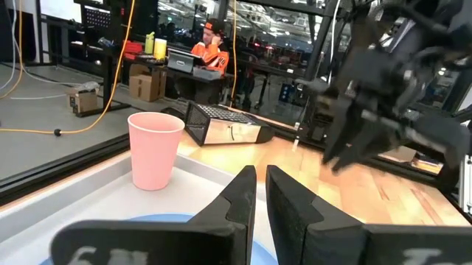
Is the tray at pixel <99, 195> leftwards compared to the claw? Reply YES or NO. YES.
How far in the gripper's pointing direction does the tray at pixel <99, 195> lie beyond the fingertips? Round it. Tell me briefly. Close to 19 cm.
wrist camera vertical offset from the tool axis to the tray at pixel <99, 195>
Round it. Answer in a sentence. Nudge it 14 cm down.
